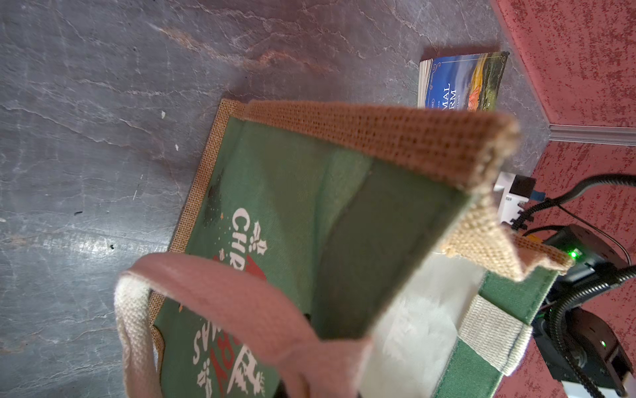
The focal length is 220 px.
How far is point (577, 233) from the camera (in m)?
0.280
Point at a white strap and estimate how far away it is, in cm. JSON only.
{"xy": [493, 332], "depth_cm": 21.2}
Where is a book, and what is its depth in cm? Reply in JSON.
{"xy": [460, 80], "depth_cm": 37.4}
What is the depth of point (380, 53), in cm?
30.1
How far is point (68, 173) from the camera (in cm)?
18.7
